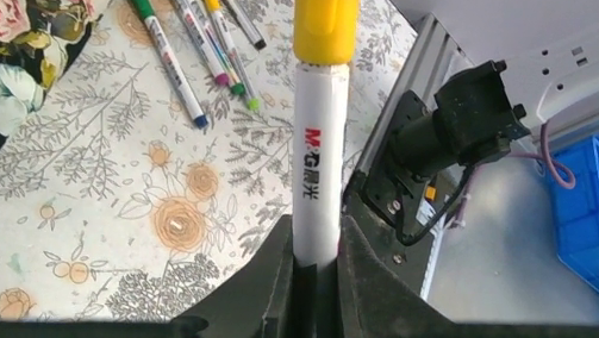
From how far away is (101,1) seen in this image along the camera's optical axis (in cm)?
37.7

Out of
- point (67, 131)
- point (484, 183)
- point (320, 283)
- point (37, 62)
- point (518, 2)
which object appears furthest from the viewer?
point (518, 2)

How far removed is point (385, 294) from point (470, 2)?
76.5 centimetres

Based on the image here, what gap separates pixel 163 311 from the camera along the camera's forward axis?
345 mm

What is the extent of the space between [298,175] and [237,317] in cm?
3.3

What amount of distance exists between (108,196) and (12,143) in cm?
6.6

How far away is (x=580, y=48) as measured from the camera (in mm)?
425

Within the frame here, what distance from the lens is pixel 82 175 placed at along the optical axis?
1.131 ft

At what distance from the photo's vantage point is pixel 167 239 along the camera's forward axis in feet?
1.199

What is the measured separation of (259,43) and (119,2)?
134mm

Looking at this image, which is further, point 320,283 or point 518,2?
point 518,2

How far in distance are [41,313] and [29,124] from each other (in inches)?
4.71

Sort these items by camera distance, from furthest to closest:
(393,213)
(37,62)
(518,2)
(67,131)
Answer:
(518,2) > (393,213) > (67,131) > (37,62)

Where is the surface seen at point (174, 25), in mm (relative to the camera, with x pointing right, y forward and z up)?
(-108, 447, 125)

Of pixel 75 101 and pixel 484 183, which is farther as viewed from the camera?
pixel 484 183

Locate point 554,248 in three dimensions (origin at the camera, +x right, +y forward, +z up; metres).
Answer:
(0.381, 0.747, -0.118)

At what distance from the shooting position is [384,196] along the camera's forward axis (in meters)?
0.525

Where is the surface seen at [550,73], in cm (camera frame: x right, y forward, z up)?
(22.1, 43.6, 8.4)

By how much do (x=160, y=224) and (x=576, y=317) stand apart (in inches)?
24.51

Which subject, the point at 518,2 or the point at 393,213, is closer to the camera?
the point at 393,213

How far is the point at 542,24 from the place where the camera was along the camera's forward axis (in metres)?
0.737

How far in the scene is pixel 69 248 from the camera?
32.2 centimetres

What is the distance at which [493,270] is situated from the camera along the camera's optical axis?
617mm
